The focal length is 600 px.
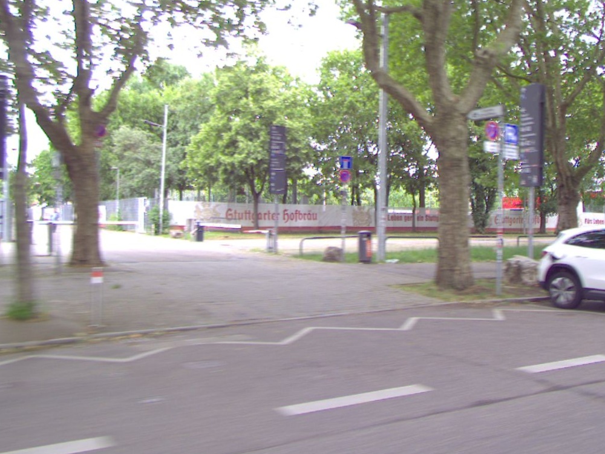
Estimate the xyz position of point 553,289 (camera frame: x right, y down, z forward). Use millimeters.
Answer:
(4957, 1174, 11711)

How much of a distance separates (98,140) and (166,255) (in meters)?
4.10

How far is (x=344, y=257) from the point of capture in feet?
67.1

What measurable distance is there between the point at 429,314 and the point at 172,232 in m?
29.9

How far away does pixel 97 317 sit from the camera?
977 cm

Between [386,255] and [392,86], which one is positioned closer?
[392,86]

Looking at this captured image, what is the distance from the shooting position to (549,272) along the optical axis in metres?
11.8

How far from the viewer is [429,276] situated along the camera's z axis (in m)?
14.1

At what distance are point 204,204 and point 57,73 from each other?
20.5 meters

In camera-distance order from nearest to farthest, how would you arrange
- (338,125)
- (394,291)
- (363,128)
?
(394,291) < (363,128) < (338,125)

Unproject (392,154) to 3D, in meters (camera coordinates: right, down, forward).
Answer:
(7.66, -5.93, 50.12)

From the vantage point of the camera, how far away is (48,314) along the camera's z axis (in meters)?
9.41

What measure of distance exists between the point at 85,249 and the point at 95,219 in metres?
0.88

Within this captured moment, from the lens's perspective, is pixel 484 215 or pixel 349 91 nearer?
pixel 349 91

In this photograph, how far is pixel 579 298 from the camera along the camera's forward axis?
40.9 feet

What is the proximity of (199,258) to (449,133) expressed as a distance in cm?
914

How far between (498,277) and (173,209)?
97.3ft

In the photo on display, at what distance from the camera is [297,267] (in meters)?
17.0

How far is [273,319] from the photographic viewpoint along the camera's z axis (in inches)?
389

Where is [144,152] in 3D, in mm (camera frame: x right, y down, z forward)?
(-12173, -5472, 46025)

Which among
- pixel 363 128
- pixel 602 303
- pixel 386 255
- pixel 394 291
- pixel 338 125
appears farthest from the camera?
pixel 338 125

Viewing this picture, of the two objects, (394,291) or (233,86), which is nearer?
(394,291)

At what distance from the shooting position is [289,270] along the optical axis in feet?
53.8
